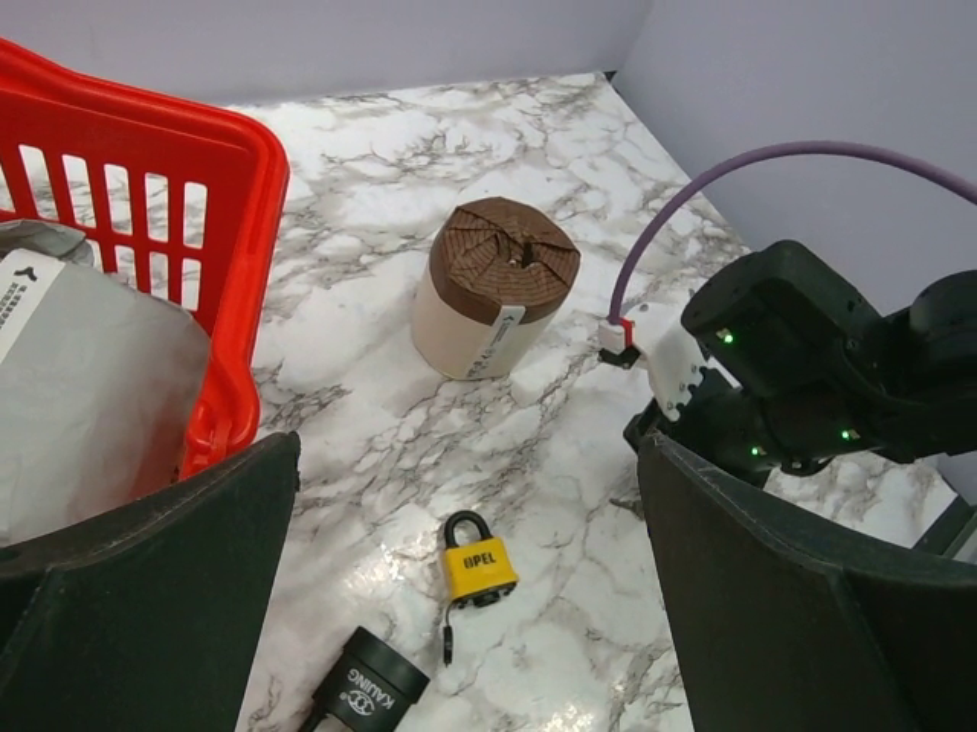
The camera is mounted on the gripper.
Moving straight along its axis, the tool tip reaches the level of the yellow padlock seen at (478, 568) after 7.9 cm.
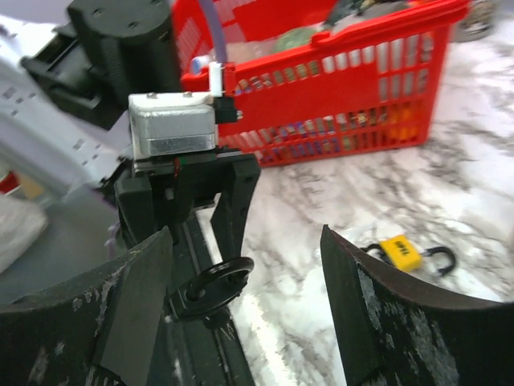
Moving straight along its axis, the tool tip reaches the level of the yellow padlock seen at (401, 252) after 11.6 cm.
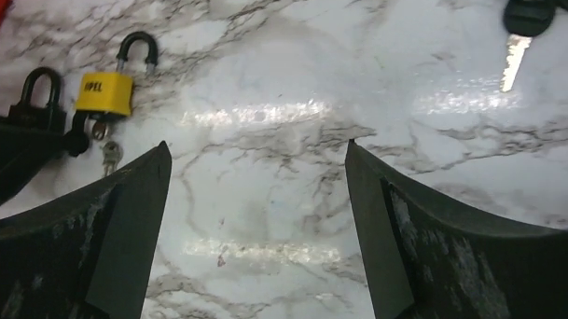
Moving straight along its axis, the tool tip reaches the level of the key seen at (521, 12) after 10.6 cm.
